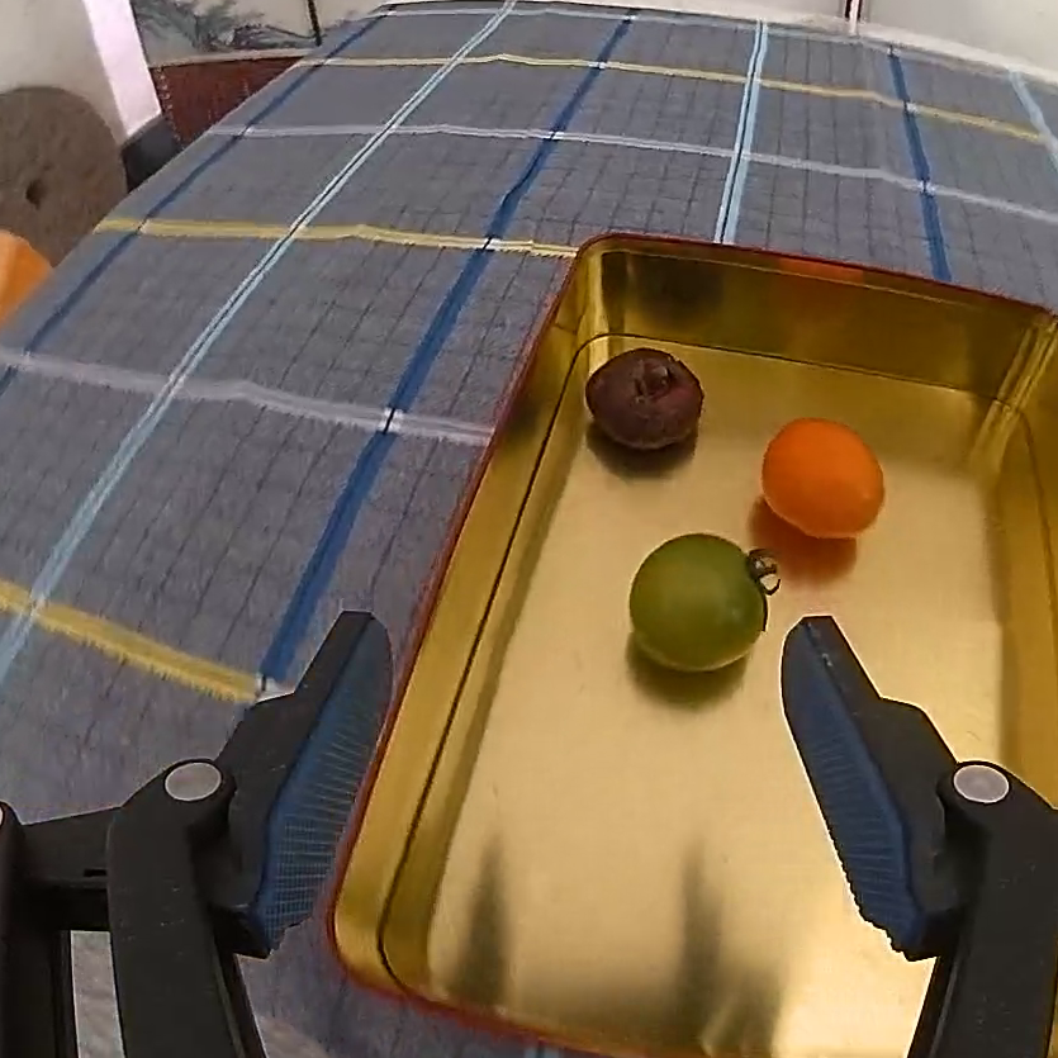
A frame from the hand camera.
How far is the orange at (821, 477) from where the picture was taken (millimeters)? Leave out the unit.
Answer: 218
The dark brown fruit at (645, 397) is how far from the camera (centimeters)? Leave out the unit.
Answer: 24.9
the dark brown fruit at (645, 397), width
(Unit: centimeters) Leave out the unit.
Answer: 3.5
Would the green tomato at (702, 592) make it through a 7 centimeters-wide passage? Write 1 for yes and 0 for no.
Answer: 1
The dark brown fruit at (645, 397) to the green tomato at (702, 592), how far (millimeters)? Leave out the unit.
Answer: 78
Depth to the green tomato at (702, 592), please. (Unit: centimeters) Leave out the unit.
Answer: 19.0
